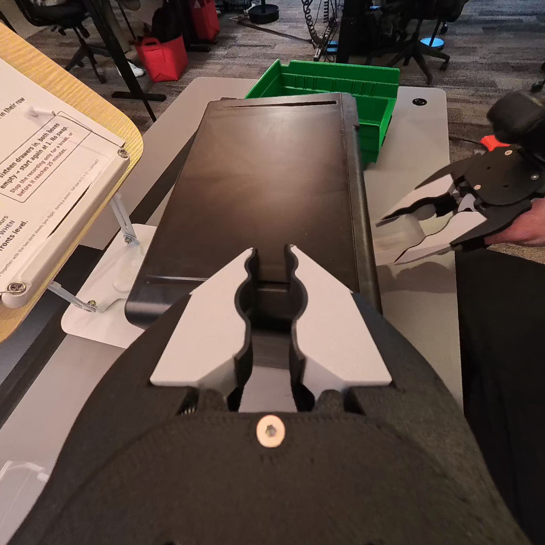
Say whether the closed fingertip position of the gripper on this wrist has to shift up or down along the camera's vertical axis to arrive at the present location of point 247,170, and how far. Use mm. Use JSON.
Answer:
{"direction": "up", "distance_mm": 72}

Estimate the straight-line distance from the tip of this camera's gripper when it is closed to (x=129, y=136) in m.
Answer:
0.314

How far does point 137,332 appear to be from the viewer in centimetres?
35.8

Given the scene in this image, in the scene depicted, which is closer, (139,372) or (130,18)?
(139,372)

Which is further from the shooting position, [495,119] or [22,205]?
[22,205]

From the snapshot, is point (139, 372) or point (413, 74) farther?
point (413, 74)

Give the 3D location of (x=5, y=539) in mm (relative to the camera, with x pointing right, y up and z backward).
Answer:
(-299, -299, -256)

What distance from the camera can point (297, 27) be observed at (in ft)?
8.841

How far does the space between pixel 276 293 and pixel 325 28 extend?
145.92 inches

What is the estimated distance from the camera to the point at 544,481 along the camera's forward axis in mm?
246

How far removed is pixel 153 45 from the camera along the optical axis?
80.63 inches

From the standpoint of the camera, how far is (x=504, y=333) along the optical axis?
0.320 meters

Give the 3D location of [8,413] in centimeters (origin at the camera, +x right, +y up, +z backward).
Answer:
(-36.9, -19.7, -32.0)

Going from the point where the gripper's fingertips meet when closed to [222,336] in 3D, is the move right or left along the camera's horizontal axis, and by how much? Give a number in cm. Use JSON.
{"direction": "left", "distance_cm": 1.7}

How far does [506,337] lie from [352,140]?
1.138 feet

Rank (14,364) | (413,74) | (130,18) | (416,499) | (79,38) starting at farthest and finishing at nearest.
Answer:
1. (130,18)
2. (79,38)
3. (413,74)
4. (14,364)
5. (416,499)

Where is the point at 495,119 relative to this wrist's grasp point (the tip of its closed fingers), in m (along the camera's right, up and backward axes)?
(0.192, 0.116, -0.046)

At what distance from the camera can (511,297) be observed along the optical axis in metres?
0.346

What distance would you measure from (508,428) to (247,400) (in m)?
0.314

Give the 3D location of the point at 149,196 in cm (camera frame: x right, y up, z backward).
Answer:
(-27.4, 16.9, -50.9)

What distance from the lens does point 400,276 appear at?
1.217 feet

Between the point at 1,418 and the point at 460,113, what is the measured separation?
8.550ft

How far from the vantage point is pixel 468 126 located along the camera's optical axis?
159.5 centimetres

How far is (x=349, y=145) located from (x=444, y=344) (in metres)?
0.295

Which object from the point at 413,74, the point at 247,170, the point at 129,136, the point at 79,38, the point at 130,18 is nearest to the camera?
the point at 247,170

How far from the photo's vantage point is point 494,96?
5.739 feet

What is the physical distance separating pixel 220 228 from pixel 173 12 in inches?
121.85
